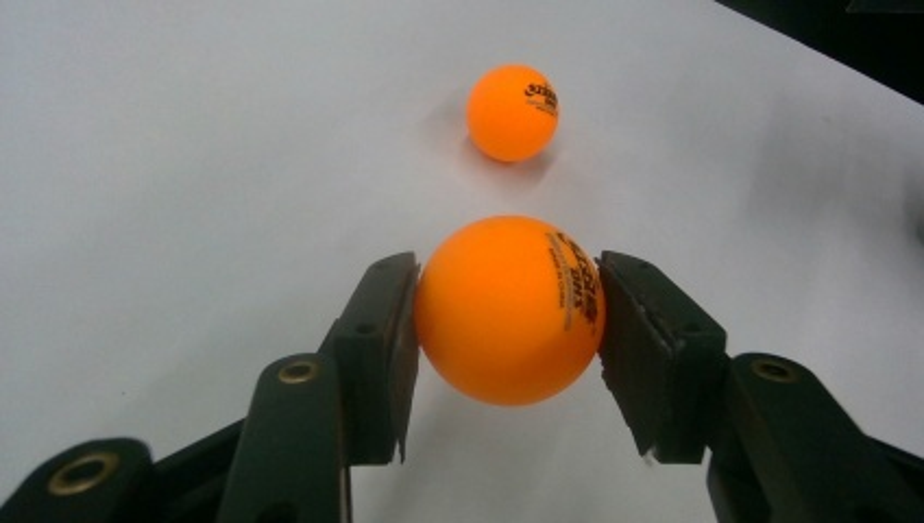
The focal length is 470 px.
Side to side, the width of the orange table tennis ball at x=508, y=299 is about 0.03 m.
